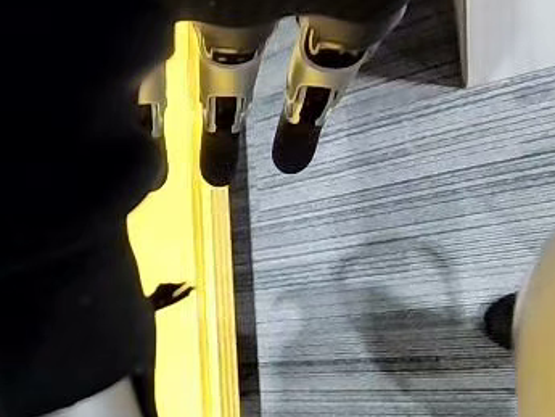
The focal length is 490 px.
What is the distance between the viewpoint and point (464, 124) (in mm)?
588

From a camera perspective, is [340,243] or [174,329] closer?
[174,329]

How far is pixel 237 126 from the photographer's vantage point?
0.527 feet

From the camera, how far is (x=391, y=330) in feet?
1.90

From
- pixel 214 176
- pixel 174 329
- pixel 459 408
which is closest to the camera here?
pixel 214 176

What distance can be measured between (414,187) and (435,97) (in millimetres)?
104

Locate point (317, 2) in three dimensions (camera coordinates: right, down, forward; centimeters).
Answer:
(0.6, -3.2, 8.1)

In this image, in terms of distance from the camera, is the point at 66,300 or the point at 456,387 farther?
the point at 456,387

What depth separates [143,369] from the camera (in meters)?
0.07

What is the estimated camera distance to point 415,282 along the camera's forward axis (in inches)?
22.83

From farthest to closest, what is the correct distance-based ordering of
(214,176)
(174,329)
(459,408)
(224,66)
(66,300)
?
(459,408)
(174,329)
(214,176)
(224,66)
(66,300)

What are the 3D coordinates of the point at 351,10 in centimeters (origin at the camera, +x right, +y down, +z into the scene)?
(1.1, -3.2, 8.5)

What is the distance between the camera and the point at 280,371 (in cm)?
61.1

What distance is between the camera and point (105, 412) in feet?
0.22

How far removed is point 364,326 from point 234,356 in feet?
0.56

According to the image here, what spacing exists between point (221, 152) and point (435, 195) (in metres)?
0.46

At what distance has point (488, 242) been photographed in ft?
1.85

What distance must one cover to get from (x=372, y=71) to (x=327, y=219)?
0.605 feet

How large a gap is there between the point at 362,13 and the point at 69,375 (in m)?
0.07

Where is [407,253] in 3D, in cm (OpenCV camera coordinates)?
(14.7, 5.4, 58.7)

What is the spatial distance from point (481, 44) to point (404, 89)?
137 millimetres

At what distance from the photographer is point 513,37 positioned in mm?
475

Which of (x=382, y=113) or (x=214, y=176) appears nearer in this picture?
(x=214, y=176)
